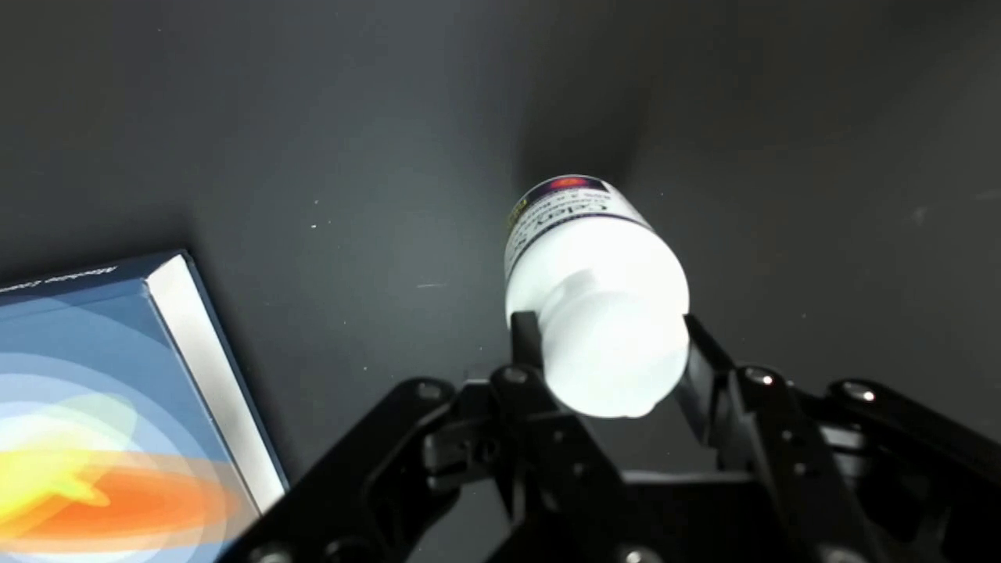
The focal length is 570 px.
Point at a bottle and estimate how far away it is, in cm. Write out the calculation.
Pixel: (592, 268)
Opposite edges: (506, 296), (688, 296)
Size in the image = 688 − 506 = 182 px
Physical size ≈ 5.6 cm
Depth = focal length × physical size ÷ size in the image = 570 × 5.6 ÷ 182 = 17.5 cm
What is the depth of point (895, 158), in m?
0.28
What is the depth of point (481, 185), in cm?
28.3
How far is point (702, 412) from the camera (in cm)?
13.9
